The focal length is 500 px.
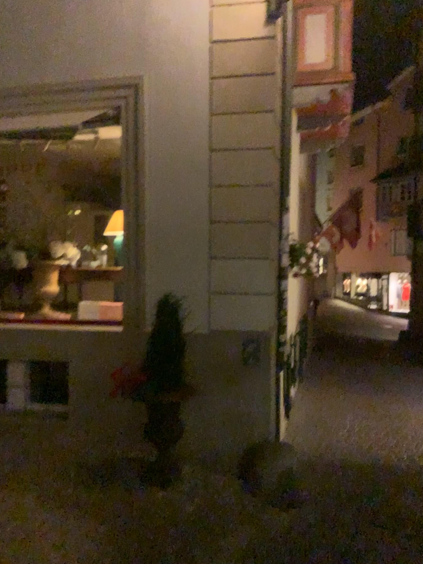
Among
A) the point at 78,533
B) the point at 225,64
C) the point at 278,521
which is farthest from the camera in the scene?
the point at 225,64

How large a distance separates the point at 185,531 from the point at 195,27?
4067 millimetres

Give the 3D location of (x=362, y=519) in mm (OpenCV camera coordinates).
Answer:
(1150, 1805, 3840)

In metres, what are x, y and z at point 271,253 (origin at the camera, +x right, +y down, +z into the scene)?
(0.54, -0.25, 4.45)

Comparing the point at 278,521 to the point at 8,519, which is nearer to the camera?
the point at 8,519

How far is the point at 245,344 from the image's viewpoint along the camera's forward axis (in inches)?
172

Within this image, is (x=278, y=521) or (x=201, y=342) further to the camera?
(x=201, y=342)

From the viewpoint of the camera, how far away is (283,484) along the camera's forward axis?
4.12 m

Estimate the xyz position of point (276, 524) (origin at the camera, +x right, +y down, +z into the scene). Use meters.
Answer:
(0.48, 1.78, 3.71)

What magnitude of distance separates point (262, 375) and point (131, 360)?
47.7 inches

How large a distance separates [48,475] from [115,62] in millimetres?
3581

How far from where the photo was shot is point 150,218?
452 centimetres

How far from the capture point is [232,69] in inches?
170

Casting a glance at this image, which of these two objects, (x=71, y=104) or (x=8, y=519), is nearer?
(x=8, y=519)

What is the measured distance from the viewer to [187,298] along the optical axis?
4480 millimetres

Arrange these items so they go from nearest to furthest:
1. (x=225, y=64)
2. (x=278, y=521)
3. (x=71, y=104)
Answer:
(x=278, y=521) < (x=225, y=64) < (x=71, y=104)

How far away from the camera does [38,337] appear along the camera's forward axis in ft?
15.6

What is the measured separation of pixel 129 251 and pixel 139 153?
0.89 metres

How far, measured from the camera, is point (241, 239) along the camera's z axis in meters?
4.37

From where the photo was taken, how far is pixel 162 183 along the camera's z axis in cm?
449

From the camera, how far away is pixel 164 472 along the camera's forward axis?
161 inches

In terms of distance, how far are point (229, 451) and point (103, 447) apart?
3.66 ft

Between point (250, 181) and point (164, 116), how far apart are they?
0.99m
